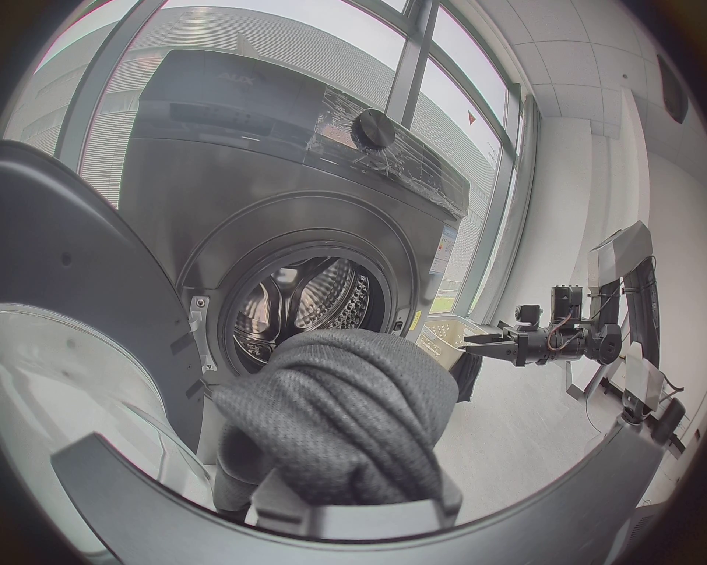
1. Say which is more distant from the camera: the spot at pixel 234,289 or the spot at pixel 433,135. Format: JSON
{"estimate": "spot at pixel 433,135"}
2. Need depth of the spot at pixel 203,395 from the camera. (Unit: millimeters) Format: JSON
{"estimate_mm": 196}
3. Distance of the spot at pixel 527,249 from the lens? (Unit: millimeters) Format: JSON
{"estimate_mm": 1608}
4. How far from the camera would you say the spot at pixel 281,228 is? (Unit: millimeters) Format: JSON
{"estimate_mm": 230}
